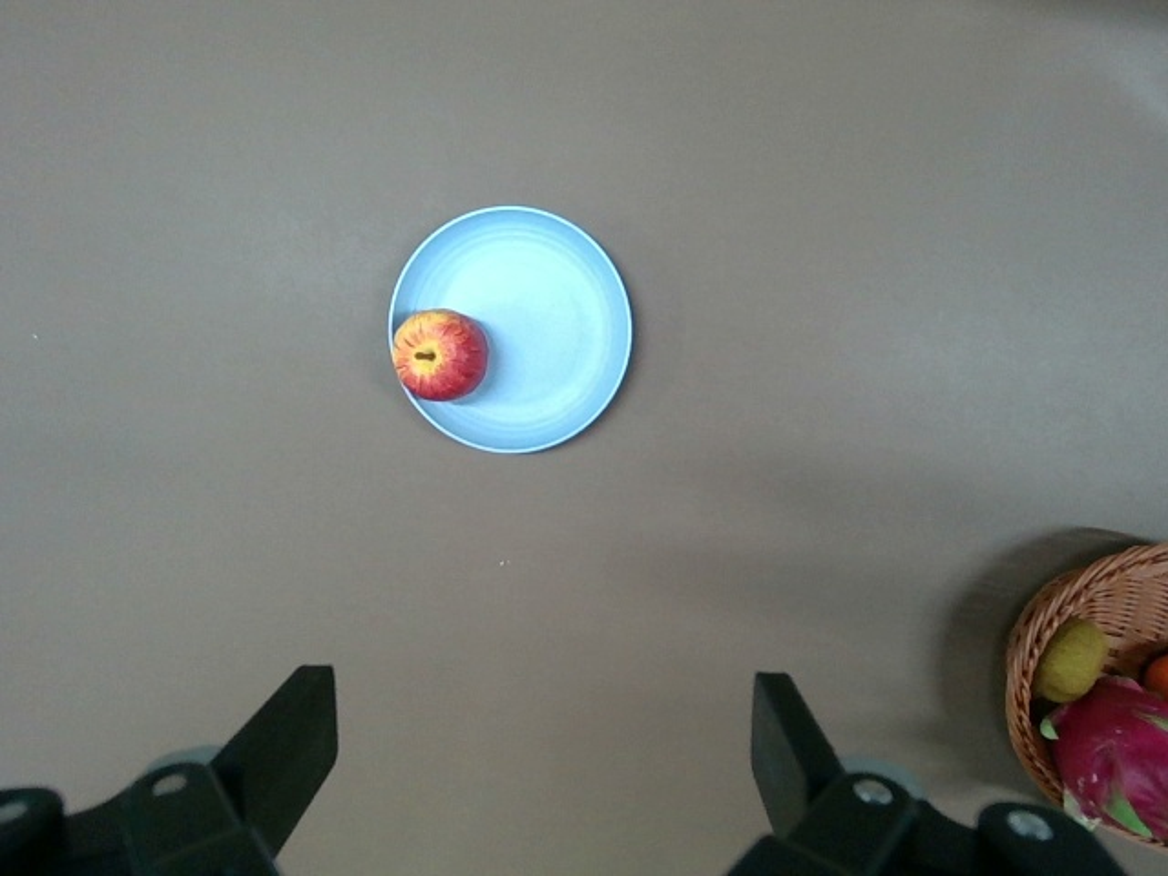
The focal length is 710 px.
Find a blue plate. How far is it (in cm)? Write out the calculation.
Position in the image: (517, 269)
Opposite edges: (510, 207), (510, 451)
Apparent span = 451 - 207 = 244 px
True span ≈ 19.9 cm
Distance from the camera = focal length * true span / apparent span = 710 * 19.9 / 244 = 57.9 cm
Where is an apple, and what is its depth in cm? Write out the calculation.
Position in the image: (440, 345)
Opposite edges: (393, 354), (488, 354)
Apparent span = 488 - 393 = 95 px
True span ≈ 7.3 cm
Distance from the camera = focal length * true span / apparent span = 710 * 7.3 / 95 = 54.6 cm
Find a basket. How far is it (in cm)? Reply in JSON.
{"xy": [1121, 592], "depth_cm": 57.8}
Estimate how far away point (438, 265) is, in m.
0.581
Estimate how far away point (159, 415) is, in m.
0.616
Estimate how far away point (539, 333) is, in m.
0.590
